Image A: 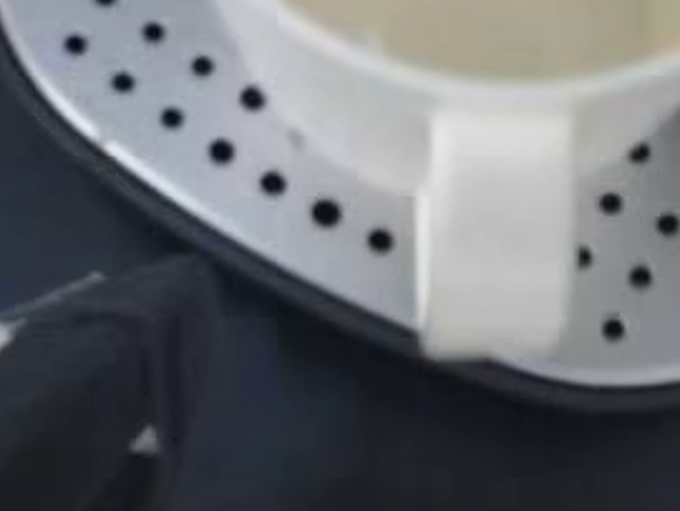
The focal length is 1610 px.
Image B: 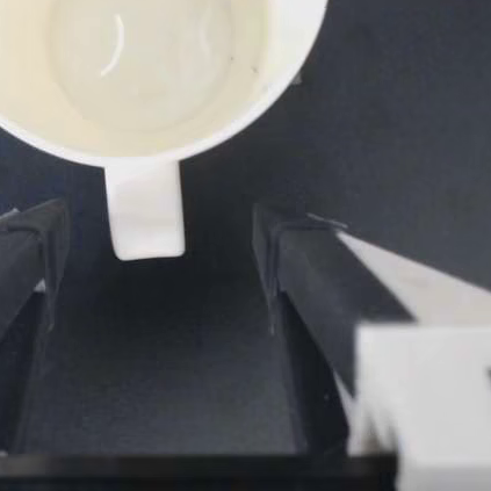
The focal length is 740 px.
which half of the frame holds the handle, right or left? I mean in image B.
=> left
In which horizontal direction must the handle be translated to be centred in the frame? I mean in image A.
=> left
